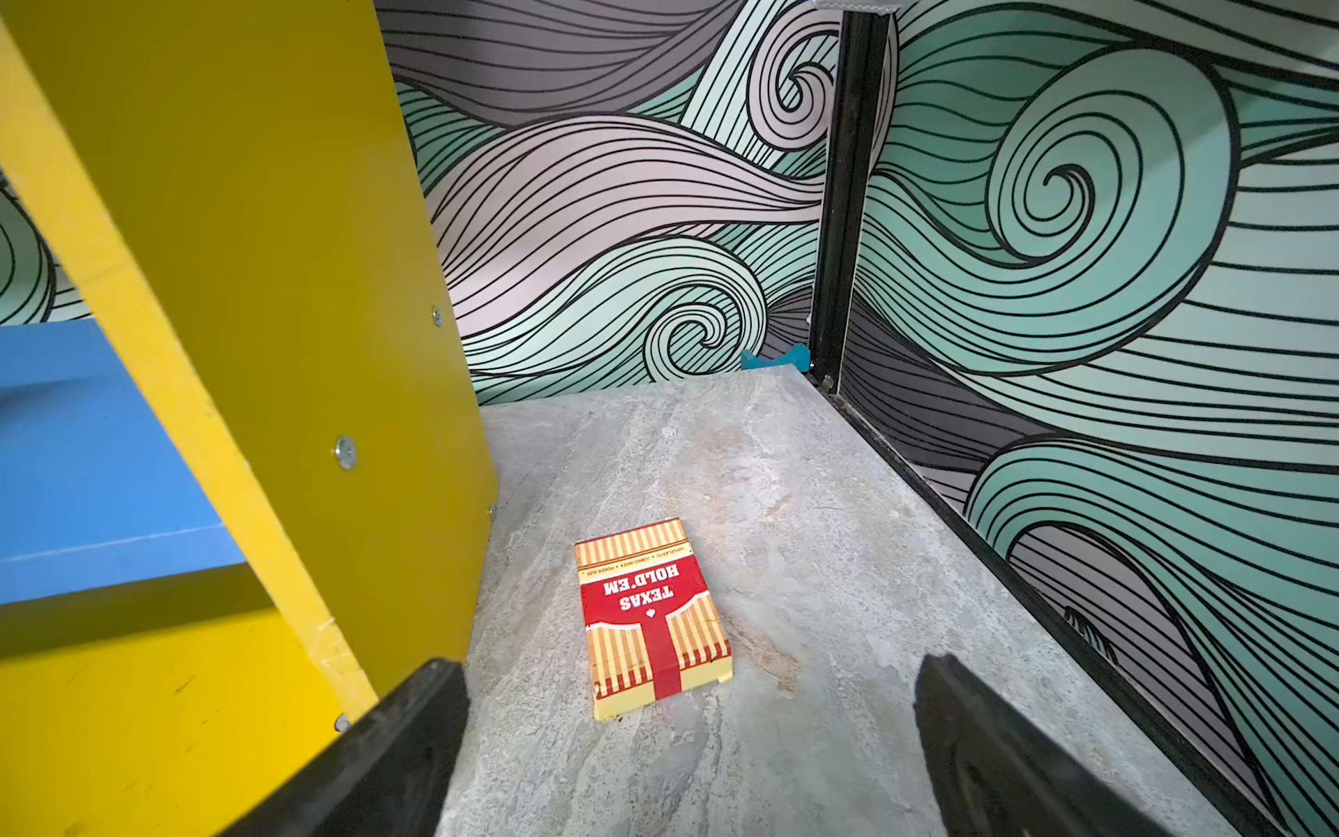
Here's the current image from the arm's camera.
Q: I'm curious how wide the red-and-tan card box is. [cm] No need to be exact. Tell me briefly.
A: 6 centimetres
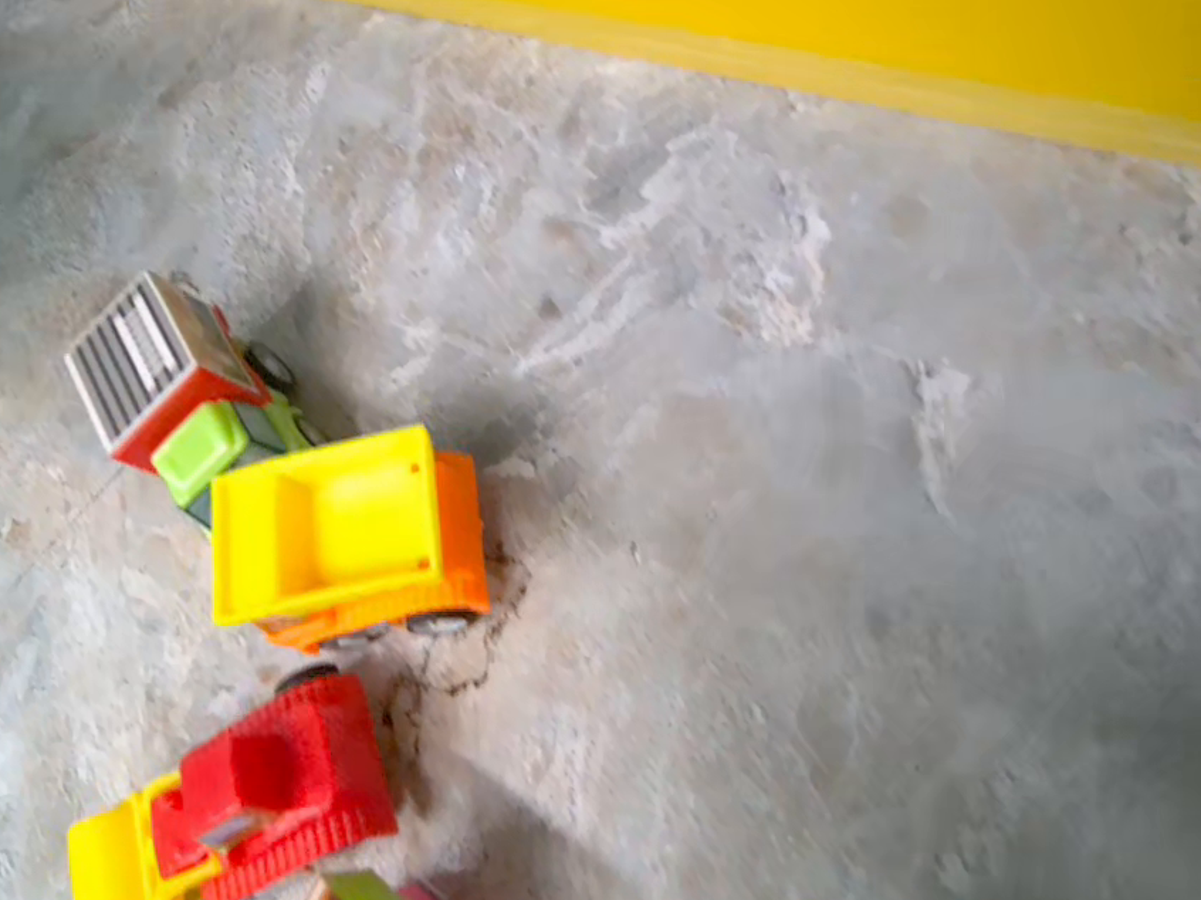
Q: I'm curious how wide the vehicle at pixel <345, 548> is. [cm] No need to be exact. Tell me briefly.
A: 3 centimetres
